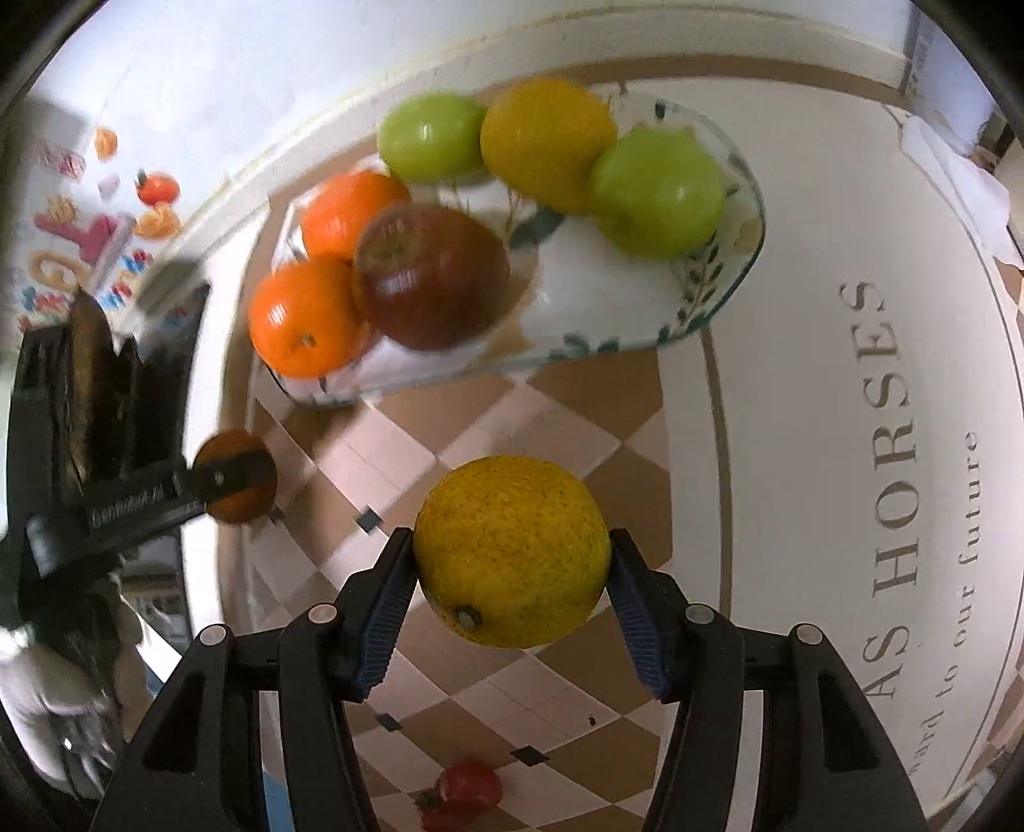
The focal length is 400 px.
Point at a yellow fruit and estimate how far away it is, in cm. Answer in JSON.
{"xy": [510, 538], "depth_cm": 8.5}
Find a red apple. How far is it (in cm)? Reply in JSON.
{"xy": [432, 284], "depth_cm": 13.1}
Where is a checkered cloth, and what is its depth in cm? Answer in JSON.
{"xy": [563, 720], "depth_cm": 14.6}
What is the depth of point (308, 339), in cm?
15.8
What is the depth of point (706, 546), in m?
0.14
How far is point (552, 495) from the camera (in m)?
0.09
